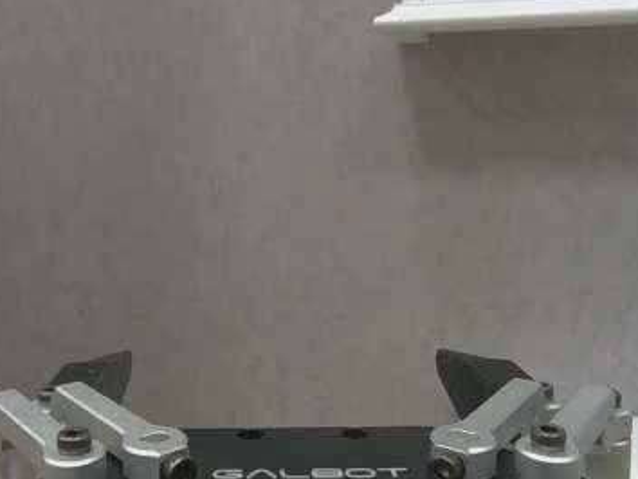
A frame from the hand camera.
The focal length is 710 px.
A string stretched from the cabinet at (572, 9) to the grey wall at (33, 87) would measure 24.6 inches.
The distance from the camera to the cabinet at (572, 9) comes out to 22.2 inches.
As far as I can tell, the spot at pixel (546, 132) is 27.7 inches from the camera.
